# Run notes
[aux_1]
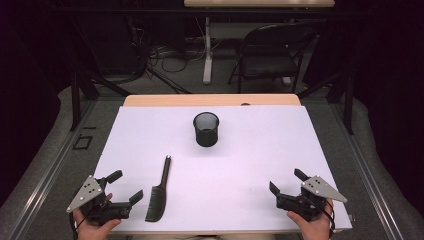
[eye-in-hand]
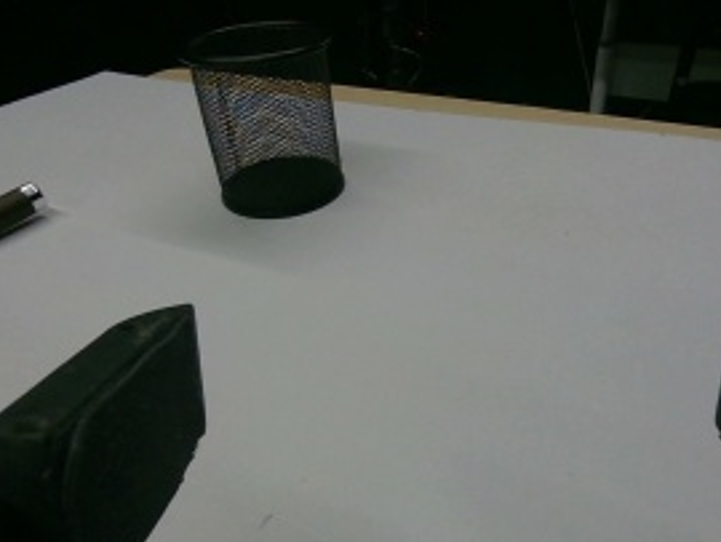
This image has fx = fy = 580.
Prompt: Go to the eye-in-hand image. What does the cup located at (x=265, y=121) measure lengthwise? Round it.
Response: 13 cm.

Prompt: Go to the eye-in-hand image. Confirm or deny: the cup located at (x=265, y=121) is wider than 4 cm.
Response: yes

